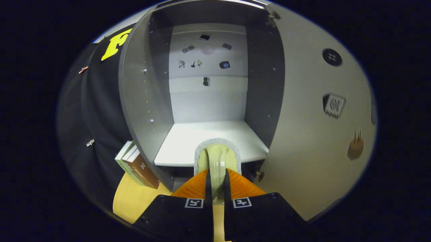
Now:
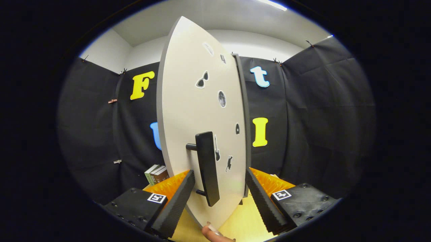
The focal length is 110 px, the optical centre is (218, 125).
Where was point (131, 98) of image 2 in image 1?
[102, 58]
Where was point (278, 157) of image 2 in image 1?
hidden
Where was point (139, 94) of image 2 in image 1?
[112, 52]
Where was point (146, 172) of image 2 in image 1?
[117, 159]
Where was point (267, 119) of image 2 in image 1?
hidden
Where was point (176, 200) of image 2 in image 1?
on the gripper
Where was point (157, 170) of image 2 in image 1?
[129, 154]
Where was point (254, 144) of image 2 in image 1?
hidden
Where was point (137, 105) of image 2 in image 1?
[107, 64]
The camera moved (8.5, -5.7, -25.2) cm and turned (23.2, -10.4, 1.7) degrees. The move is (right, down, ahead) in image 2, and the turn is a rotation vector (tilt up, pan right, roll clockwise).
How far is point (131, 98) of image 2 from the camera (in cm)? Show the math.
Match in image 1: (102, 58)
Lens distortion: too large to triangulate
Depth by eye ≈ 83.5 cm
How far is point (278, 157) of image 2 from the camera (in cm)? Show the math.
Match in image 1: hidden, so can't triangulate
Depth by eye ≈ 107.0 cm
